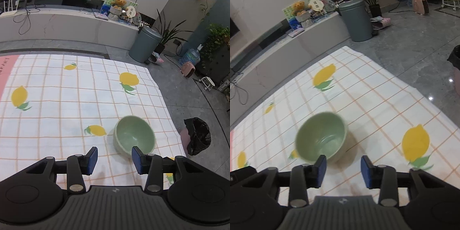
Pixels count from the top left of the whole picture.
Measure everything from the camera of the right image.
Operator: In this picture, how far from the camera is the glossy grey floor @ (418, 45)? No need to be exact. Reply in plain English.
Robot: In camera coordinates, the glossy grey floor @ (418, 45) has a depth of 102 cm.
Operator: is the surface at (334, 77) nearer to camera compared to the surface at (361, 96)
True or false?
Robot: False
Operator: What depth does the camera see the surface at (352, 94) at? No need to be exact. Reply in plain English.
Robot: Looking through the camera, the surface at (352, 94) is about 35 cm away.
